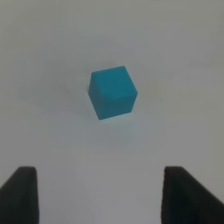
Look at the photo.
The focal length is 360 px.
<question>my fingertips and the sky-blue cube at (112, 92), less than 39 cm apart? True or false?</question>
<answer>true</answer>
